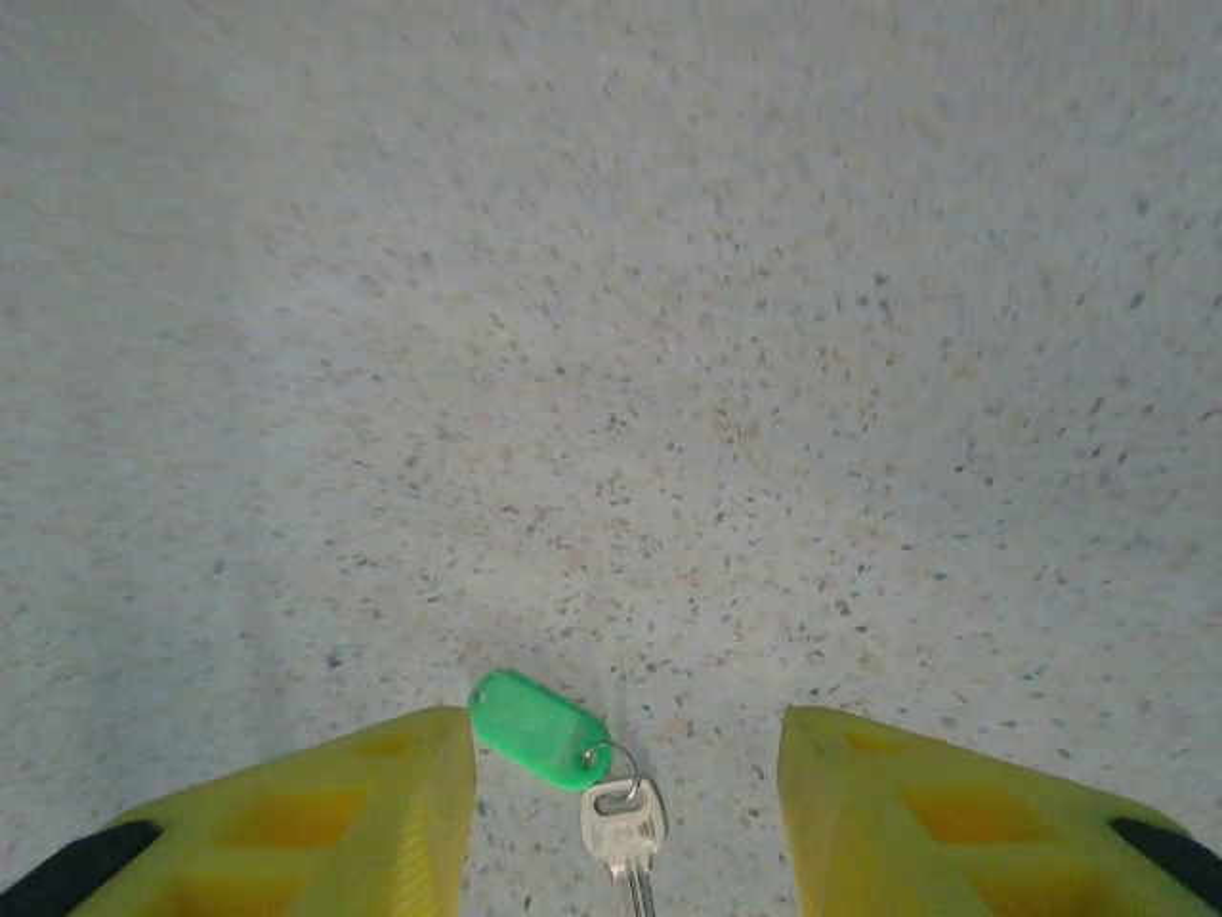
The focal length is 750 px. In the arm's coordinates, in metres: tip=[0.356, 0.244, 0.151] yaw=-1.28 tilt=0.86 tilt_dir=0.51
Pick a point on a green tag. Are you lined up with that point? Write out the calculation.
Green tag: pixel (539, 726)
Going straight down, the gripper lands at: (741, 752)
Gap right in the image: about -0.060 m
Gap up in the image: about 0.009 m
Image right, in the arm's axes = (cos(yaw), sin(yaw)) = (cos(-1.28), sin(-1.28)) = (0.287, -0.958)
Image up, in the arm's axes = (-sin(yaw), cos(yaw)) = (0.958, 0.287)
Move = gap right * image right + gap up * image up = -0.060 * (0.287, -0.958) + 0.009 * (0.958, 0.287) = (-0.009, 0.060) m
Goal = tip + move = (0.356, 0.244) + (-0.009, 0.060) = (0.347, 0.304) m
Distance to move = sqrt((-0.009)^2 + 0.060^2) = 0.061 m
Lined up (within 0.02 m)? 0.061 >= 0.02, so no
